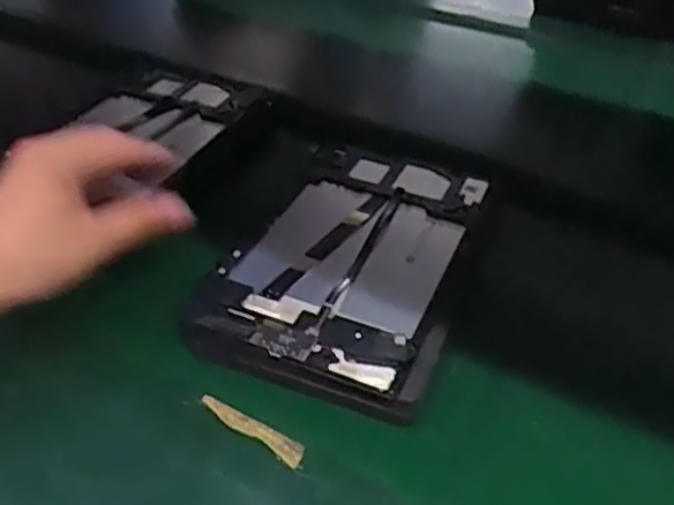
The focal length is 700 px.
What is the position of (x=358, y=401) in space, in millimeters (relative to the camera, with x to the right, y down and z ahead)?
(12, 87, 406)

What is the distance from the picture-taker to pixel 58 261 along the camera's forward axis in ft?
1.284

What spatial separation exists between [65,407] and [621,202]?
0.879 metres

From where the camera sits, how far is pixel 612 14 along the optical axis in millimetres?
886

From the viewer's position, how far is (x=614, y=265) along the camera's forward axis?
3.543ft

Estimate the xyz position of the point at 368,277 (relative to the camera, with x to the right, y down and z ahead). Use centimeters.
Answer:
(2.1, 1.7, 47.2)

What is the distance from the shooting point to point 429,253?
1.601 feet

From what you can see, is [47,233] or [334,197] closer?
[47,233]

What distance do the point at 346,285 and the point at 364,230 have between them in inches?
2.39

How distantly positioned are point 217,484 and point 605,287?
0.871 m

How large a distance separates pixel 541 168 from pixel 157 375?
755mm

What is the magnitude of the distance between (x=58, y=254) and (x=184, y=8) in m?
0.745

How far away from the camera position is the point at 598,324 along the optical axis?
1.105 meters

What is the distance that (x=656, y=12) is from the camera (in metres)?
0.880

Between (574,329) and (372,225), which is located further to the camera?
(574,329)

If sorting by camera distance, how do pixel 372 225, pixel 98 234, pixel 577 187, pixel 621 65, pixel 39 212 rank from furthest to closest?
pixel 577 187, pixel 621 65, pixel 372 225, pixel 98 234, pixel 39 212

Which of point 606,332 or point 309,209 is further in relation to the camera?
point 606,332

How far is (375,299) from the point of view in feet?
1.494

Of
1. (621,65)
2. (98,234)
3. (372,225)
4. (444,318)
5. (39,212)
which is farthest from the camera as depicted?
(621,65)

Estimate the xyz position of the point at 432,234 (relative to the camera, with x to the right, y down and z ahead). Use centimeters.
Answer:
(6.9, -1.3, 50.5)

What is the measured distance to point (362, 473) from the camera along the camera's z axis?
0.383 metres

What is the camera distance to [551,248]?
3.508 feet

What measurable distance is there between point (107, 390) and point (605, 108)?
2.627ft
